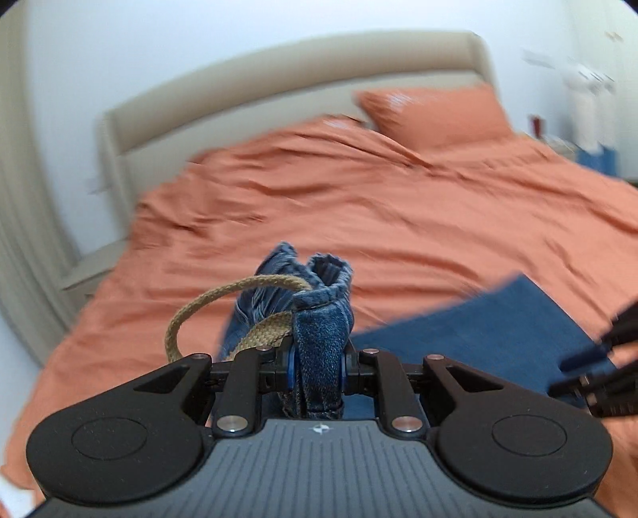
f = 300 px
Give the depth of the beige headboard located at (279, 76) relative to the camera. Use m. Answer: 1.035 meters.
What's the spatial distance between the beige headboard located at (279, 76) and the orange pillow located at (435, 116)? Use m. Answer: 0.636 meters.
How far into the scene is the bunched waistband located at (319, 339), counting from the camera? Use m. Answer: 0.112 meters.
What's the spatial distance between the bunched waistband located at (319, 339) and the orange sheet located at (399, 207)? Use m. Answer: 0.595 meters.
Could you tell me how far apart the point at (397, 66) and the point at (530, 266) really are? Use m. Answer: 1.109 meters.
